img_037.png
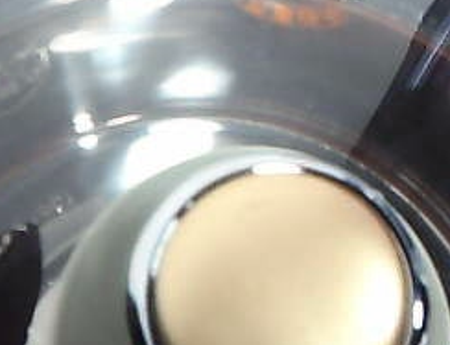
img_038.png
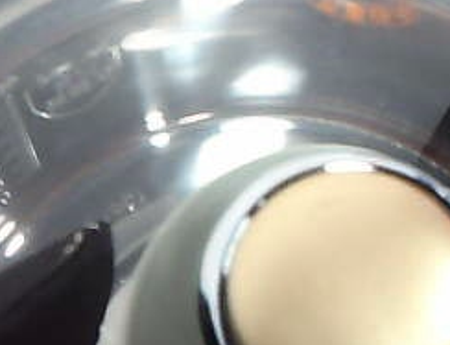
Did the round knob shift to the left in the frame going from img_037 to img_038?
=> no
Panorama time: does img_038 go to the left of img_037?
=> yes
